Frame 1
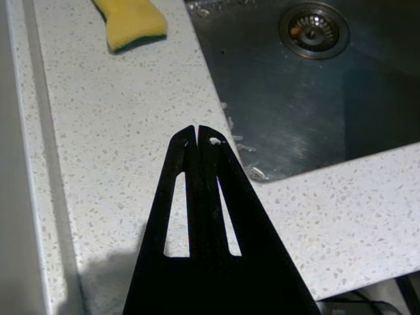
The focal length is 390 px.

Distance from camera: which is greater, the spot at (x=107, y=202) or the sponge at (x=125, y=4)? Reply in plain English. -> The sponge at (x=125, y=4) is further away.
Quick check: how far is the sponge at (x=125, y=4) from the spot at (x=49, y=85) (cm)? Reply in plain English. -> Looks like 10.8cm.
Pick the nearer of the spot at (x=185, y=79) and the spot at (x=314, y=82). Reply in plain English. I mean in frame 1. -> The nearer one is the spot at (x=185, y=79).
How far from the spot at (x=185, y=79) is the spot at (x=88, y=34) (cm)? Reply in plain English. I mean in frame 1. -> 11.1cm or so.
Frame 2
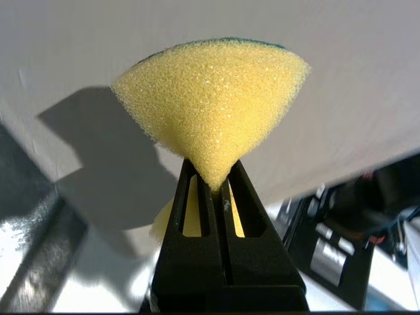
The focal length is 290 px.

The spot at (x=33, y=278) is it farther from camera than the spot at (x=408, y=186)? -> No
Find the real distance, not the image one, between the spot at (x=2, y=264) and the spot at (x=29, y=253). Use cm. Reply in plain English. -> Somewhere around 2.6cm.
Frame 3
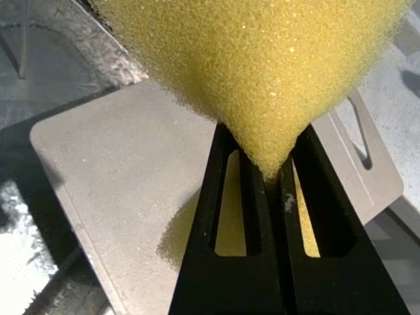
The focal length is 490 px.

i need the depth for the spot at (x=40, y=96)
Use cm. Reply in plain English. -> The spot at (x=40, y=96) sits about 49.2cm away.
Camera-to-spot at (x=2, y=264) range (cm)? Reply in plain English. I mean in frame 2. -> Roughly 28.9cm from the viewpoint.
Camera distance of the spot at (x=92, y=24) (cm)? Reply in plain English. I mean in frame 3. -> Roughly 52.2cm.
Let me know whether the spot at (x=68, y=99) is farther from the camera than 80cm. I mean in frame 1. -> No
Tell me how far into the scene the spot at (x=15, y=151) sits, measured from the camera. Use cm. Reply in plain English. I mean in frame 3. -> It's 47.9cm away.
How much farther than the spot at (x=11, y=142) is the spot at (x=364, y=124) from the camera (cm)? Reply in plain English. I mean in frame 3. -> Roughly 10.8cm.
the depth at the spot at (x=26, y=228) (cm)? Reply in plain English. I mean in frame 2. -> Depth: 31.3cm.
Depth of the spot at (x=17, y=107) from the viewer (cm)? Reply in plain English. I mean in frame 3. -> 48.3cm, roughly.
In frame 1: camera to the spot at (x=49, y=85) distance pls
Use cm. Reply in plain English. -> The camera is 36.0cm from the spot at (x=49, y=85).
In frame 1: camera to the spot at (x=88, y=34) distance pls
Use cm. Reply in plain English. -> Somewhere near 38.3cm.
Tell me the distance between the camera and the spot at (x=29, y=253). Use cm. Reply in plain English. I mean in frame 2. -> 30.4cm from the camera.
